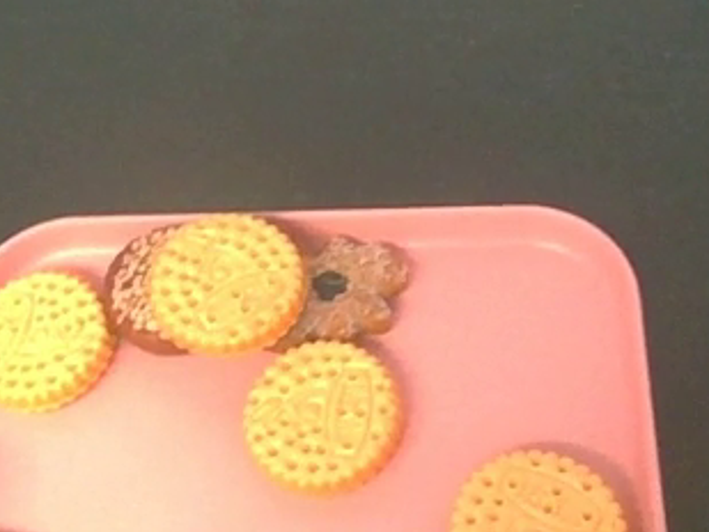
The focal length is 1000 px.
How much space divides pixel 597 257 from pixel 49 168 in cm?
20.3

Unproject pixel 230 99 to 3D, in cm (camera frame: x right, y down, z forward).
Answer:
(-4.7, -6.4, 37.9)

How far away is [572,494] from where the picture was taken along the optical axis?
10.62 inches

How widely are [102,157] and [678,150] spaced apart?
0.682ft

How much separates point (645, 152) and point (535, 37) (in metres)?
0.07

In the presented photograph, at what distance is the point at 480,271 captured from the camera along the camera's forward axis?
1.058 ft

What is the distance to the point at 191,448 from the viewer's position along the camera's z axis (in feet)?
0.99

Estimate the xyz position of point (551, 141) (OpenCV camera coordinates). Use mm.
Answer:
(70, -44, 351)

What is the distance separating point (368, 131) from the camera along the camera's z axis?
14.27 inches

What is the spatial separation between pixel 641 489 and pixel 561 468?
0.077 ft

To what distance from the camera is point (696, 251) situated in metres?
0.32

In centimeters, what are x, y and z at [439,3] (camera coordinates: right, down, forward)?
(3.4, -10.5, 39.5)

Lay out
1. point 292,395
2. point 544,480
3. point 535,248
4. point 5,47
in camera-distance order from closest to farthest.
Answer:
point 544,480
point 292,395
point 535,248
point 5,47

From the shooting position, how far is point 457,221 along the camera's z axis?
32.6 cm

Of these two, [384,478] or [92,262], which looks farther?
[92,262]

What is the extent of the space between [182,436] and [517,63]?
0.607 feet

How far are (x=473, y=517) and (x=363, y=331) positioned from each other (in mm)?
69

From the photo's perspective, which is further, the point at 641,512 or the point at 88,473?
the point at 88,473

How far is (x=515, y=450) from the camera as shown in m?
0.28

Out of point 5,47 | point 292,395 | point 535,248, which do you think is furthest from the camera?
point 5,47

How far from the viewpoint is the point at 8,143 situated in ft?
1.25

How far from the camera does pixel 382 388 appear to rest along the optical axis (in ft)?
0.96
